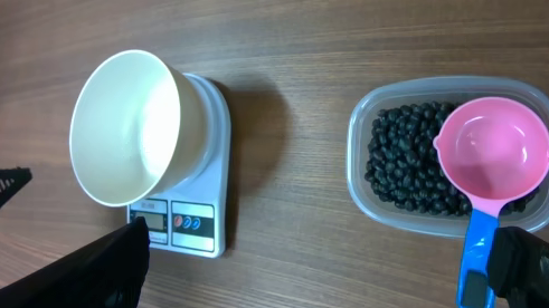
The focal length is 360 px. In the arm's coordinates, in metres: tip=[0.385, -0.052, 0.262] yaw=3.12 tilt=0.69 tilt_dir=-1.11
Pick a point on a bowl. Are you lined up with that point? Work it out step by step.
Bowl: at (456, 89)
Going straight down, the gripper lands at: (422, 197)
Gap right in the image ≈ 0.031 m
Gap up in the image ≈ 0.085 m
Image right, in the arm's axes = (cos(yaw), sin(yaw)) = (cos(3.12), sin(3.12)) = (-1.000, 0.022)
Image up, in the arm's axes = (-sin(yaw), cos(yaw)) = (-0.022, -1.000)
Move = gap right × image right + gap up × image up = 0.031 × (-1.000, 0.022) + 0.085 × (-0.022, -1.000) = (-0.033, -0.084) m
Goal = tip + move = (0.385, -0.052) + (-0.033, -0.084) = (0.352, -0.136) m
Distance to move = √((-0.033)² + (-0.084)²) = 0.090 m
Lined up (within 0.02 m)? 0.090 ≥ 0.02, so no
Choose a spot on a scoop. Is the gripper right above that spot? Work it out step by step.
Scoop: at (491, 143)
Going straight down, the gripper lands at: (422, 197)
Gap right in the image ≈ 0.054 m
Gap up in the image ≈ 0.042 m
Image right, in the arm's axes = (cos(yaw), sin(yaw)) = (cos(3.12), sin(3.12)) = (-1.000, 0.022)
Image up, in the arm's axes = (-sin(yaw), cos(yaw)) = (-0.022, -1.000)
Move = gap right × image right + gap up × image up = 0.054 × (-1.000, 0.022) + 0.042 × (-0.022, -1.000) = (-0.055, -0.041) m
Goal = tip + move = (0.385, -0.052) + (-0.055, -0.041) = (0.330, -0.093) m
Distance to move = √((-0.055)² + (-0.041)²) = 0.069 m
Lined up (within 0.02 m)? 0.069 ≥ 0.02, so no
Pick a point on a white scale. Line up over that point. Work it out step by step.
White scale: at (183, 212)
Going straight down, the gripper lands at: (422, 197)
Gap right in the image ≈ -0.284 m
Gap up in the image ≈ -0.028 m
Image right, in the arm's axes = (cos(yaw), sin(yaw)) = (cos(3.12), sin(3.12)) = (-1.000, 0.022)
Image up, in the arm's axes = (-sin(yaw), cos(yaw)) = (-0.022, -1.000)
Move = gap right × image right + gap up × image up = -0.284 × (-1.000, 0.022) + (-0.028) × (-0.022, -1.000) = (0.285, 0.022) m
Goal = tip + move = (0.385, -0.052) + (0.285, 0.022) = (0.670, -0.030) m
Distance to move = √(0.285² + 0.022²) = 0.286 m
Lined up before the move (within 0.02 m)? 0.286 ≥ 0.02, so no
